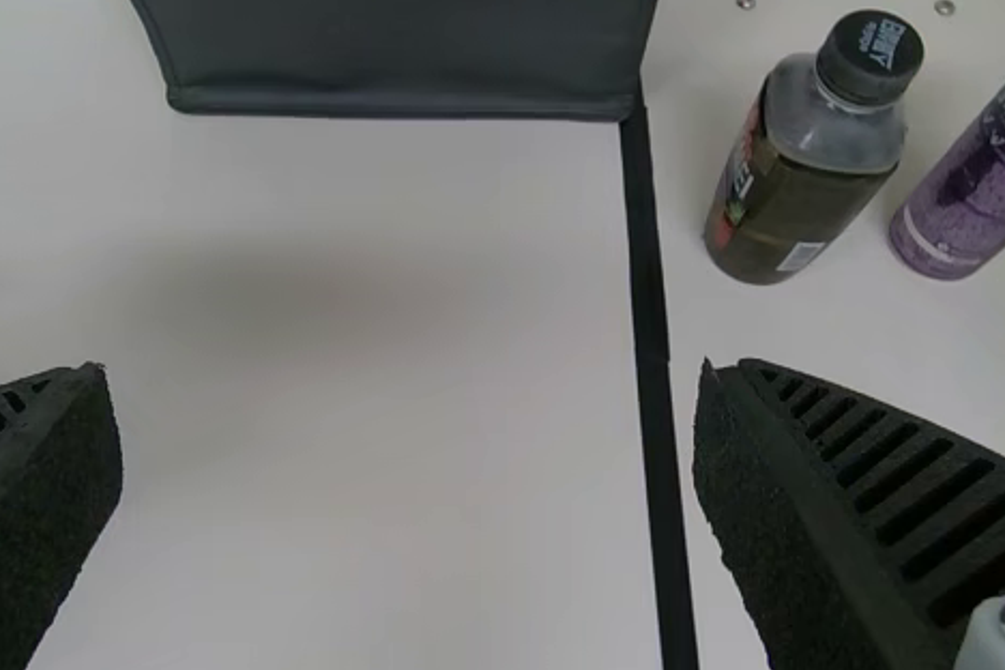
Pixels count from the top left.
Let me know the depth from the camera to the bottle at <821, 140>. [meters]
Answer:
0.383 m
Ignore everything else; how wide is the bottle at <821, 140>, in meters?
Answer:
0.070 m
